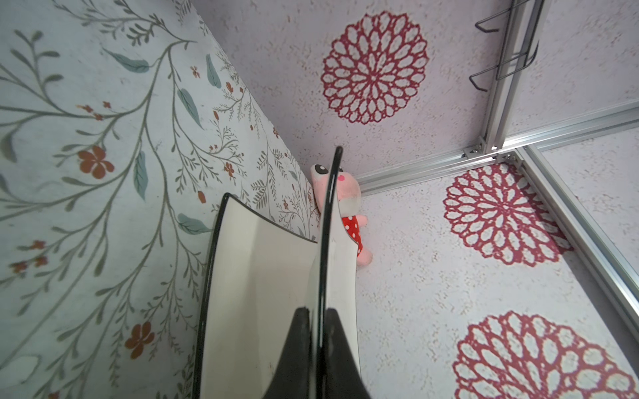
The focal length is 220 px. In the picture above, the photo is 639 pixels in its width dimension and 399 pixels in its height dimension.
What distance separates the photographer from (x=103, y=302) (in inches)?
4.24

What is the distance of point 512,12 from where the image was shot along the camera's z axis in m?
0.290

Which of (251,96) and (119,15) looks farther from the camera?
(251,96)

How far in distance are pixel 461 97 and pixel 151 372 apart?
20.17 inches

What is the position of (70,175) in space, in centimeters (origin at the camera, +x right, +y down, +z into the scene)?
(-11.8, -0.8, 10.7)

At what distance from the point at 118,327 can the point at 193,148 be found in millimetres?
121

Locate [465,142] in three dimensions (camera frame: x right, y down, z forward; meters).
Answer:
(0.318, -0.104, 0.480)

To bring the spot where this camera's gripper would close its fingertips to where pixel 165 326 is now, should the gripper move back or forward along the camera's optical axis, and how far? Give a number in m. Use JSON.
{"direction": "forward", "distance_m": 0.037}

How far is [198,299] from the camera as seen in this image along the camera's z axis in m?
0.156

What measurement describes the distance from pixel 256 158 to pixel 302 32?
18.8 cm

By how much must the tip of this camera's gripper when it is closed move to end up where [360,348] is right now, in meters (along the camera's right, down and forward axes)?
(0.080, 0.210, 0.307)

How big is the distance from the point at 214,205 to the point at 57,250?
9.8 cm

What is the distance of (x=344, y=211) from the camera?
424mm

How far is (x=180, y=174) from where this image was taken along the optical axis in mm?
165

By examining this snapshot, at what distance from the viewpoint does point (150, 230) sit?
0.447 feet

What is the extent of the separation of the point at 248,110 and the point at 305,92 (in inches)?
5.50

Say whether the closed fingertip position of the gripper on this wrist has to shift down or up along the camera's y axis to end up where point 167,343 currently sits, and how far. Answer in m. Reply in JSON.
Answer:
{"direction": "down", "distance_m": 0.032}

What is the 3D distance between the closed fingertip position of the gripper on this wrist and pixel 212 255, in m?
0.092

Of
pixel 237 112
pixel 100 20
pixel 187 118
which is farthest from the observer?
pixel 237 112

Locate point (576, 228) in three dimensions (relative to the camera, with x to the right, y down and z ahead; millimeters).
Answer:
(405, 51, 348)

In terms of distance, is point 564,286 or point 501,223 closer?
point 564,286

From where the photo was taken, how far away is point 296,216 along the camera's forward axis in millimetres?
346

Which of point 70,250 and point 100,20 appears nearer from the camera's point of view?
point 70,250

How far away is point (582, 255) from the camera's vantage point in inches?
13.66

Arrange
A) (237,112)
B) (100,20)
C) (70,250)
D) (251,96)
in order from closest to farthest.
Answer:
(70,250) < (100,20) < (237,112) < (251,96)

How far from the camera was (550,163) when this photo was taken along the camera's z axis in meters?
0.441

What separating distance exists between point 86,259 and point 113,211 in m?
0.025
